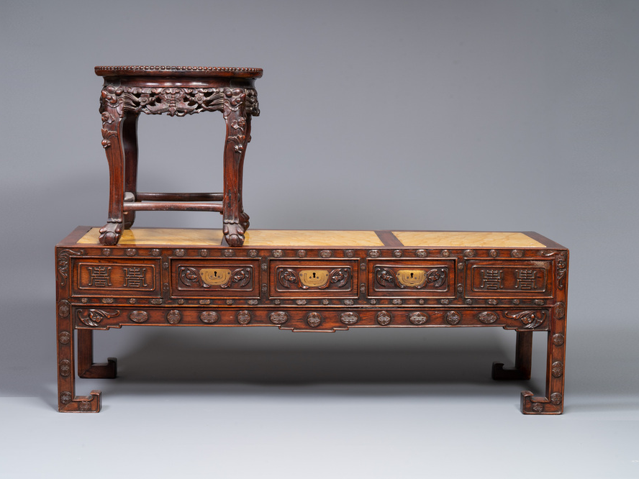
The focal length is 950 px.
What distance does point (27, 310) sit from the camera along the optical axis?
5.66 metres

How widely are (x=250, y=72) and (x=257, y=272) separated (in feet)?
2.98

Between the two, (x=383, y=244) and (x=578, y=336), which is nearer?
(x=383, y=244)

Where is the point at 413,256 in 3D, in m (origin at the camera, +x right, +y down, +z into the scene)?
(0.43, 0.08, 4.34)

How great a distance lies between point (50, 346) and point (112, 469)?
1.69 m

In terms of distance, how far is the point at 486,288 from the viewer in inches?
172

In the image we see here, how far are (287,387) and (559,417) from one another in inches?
51.9

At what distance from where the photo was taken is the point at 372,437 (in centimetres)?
410

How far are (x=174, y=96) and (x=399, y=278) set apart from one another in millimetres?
1317

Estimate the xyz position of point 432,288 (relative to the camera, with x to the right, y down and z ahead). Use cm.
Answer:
(52, 23, 437)

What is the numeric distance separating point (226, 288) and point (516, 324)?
1.35 meters

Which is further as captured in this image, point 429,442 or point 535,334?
point 535,334

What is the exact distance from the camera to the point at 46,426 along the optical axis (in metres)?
4.16

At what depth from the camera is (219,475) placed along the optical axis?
12.1 ft

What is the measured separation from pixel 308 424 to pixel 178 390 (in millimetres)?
774

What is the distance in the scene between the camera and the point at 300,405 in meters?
4.46

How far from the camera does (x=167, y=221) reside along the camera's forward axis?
238 inches

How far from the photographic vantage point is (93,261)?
431cm

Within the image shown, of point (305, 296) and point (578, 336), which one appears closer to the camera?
point (305, 296)

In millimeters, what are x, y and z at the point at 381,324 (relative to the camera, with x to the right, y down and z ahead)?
(285, 392, 4384)

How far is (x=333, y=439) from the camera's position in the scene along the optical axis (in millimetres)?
4063
